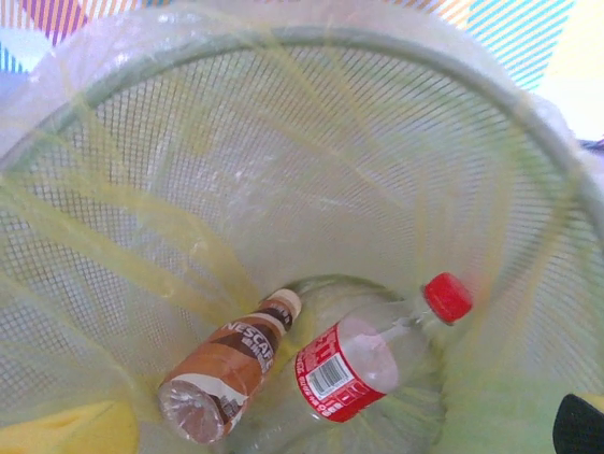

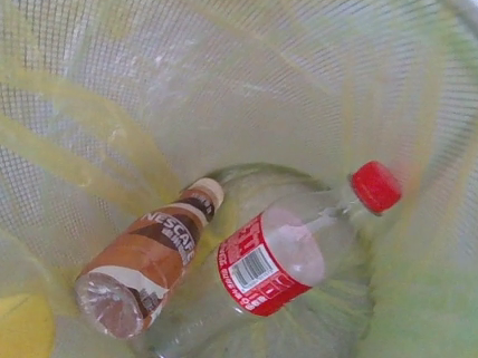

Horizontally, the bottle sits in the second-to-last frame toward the left.
